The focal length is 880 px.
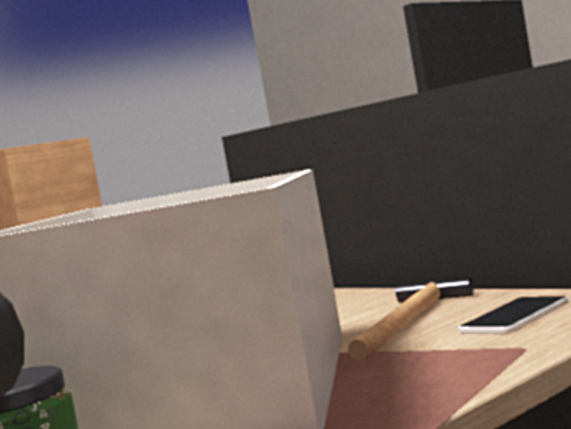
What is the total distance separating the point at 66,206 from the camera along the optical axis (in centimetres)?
268.0

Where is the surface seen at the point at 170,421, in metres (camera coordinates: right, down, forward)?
(-0.098, 0.176, 0.762)

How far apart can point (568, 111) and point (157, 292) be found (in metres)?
0.679

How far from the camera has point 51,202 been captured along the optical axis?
2.650m

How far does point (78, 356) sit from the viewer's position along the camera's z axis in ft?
2.512

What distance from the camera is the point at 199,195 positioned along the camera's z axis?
3.748 ft

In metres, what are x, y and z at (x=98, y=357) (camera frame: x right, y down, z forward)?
(-0.159, 0.122, 0.764)

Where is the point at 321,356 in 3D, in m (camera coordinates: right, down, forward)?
(0.036, 0.139, 0.865)

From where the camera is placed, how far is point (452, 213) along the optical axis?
1365 mm

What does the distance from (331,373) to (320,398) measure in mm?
135

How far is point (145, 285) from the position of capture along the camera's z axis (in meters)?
0.754

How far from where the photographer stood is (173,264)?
2.458 feet

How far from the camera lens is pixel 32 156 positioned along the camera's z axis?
8.603 feet

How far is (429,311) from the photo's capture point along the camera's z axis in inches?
47.12
